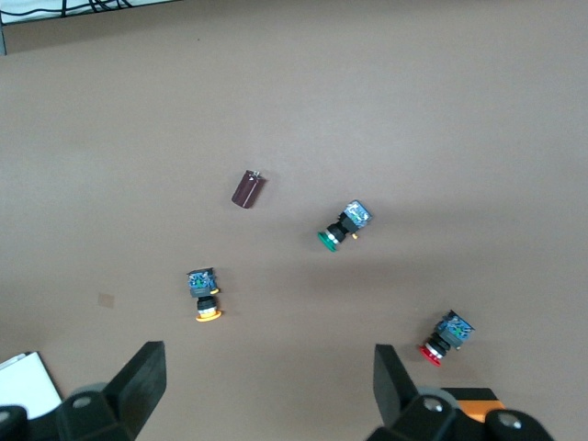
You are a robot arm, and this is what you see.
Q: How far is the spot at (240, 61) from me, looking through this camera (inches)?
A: Estimated at 20.5 in.
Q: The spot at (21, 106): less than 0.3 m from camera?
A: No
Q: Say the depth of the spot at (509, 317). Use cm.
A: Close to 51.7 cm.
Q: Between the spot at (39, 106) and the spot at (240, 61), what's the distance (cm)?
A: Around 34.4 cm.
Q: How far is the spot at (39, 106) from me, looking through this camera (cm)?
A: Roughly 57.3 cm from the viewpoint.
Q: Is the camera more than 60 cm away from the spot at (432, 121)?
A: No
